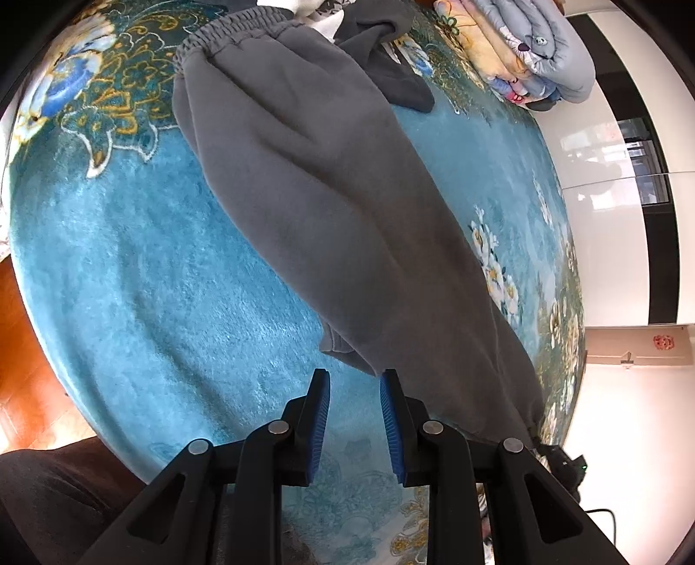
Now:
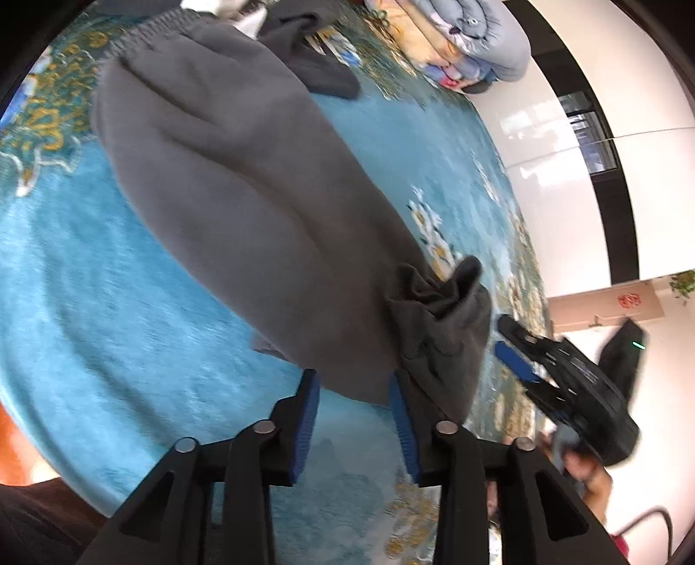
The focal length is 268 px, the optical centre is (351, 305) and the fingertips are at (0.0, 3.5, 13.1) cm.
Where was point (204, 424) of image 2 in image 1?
[265, 413]
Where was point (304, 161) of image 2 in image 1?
[385, 180]
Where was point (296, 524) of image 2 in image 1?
[323, 510]
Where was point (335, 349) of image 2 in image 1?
[401, 356]
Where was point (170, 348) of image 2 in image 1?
[242, 342]
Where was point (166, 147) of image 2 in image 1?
[260, 151]
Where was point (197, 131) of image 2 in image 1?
[288, 138]
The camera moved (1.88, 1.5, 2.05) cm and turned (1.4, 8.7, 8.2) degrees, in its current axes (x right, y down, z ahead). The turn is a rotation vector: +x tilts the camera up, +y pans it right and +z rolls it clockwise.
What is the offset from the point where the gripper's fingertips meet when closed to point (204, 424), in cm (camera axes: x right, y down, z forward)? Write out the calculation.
Same point in image 1: (265, 413)
Lens distortion: too large to triangulate
Estimated depth ≈ 14.5 cm
Right of the camera ≈ -9.7 cm
Down from the camera ≈ 7.9 cm
Offset = (right, down, depth) - fingertips = (-9.7, 7.9, 14.5) - (0.0, 3.5, 13.1) = (-9.7, 4.4, 1.4) cm
Between the fingers? no
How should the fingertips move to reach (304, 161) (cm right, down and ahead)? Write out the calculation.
Same point in image 1: (385, 180)
Lens distortion: too large to triangulate
Estimated depth ≈ 19.2 cm
Right of the camera ≈ -3.8 cm
Down from the camera ≈ -11.6 cm
Offset = (right, down, depth) - fingertips = (-3.8, -11.6, 19.2) - (0.0, 3.5, 13.1) = (-3.8, -15.1, 6.1) cm
Between the fingers? no
